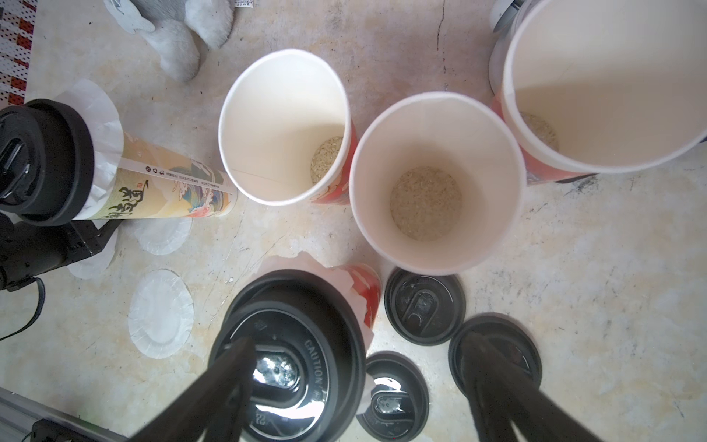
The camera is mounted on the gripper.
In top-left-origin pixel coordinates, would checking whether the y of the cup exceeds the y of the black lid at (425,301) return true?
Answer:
no
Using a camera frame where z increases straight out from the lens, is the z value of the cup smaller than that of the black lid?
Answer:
yes
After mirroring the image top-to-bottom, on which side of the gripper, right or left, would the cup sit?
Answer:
right
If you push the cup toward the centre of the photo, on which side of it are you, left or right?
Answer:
right
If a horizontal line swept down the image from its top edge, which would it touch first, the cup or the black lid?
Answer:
the cup
